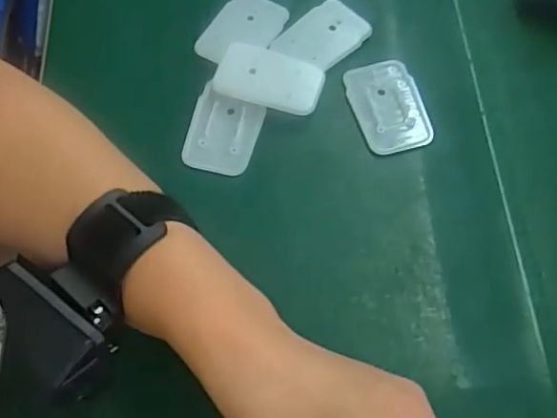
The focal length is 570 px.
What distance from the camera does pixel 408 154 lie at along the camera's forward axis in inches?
14.35

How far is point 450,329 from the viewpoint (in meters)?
0.319

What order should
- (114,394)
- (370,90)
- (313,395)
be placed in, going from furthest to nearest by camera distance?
1. (370,90)
2. (114,394)
3. (313,395)

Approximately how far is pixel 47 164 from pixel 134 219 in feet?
0.223

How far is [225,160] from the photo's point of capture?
0.363m

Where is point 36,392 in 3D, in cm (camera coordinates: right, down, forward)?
(-12.1, 9.2, 28.8)

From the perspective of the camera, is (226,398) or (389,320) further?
(389,320)

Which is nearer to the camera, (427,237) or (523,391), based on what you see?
(523,391)

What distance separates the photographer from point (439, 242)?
343 millimetres

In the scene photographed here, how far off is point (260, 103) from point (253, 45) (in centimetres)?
4.2

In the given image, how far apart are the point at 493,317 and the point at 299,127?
168mm

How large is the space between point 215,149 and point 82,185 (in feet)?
0.336

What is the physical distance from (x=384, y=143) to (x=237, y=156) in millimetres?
95

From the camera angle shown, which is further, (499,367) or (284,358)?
(499,367)

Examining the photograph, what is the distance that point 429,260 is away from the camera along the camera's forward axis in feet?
1.107

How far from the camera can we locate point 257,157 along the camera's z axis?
1.204 feet

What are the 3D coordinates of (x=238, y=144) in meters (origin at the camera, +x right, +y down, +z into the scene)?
(-0.025, -0.041, 0.364)

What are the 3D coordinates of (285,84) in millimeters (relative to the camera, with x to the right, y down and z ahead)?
(5, -81, 375)

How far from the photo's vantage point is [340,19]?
397 mm

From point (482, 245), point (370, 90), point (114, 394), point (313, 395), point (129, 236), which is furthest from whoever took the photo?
point (370, 90)

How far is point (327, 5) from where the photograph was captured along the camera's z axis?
0.402m

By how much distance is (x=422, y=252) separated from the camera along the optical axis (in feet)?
1.114

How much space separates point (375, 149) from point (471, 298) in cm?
10.9
